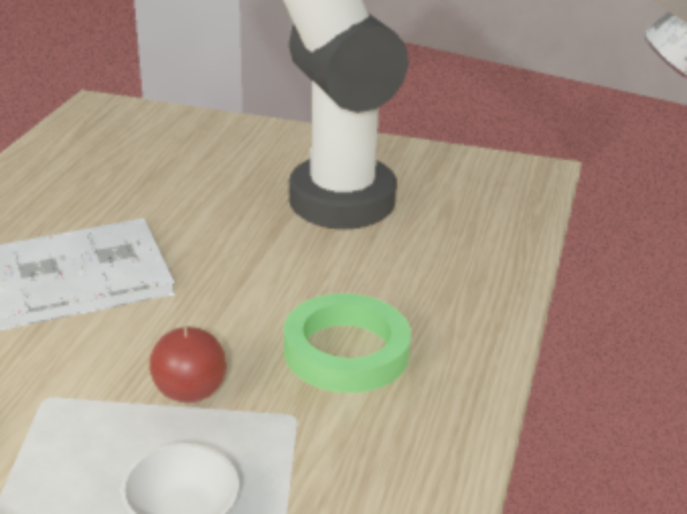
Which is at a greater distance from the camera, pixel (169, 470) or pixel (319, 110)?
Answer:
pixel (319, 110)
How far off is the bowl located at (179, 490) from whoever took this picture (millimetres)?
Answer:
719
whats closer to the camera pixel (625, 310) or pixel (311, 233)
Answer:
pixel (311, 233)
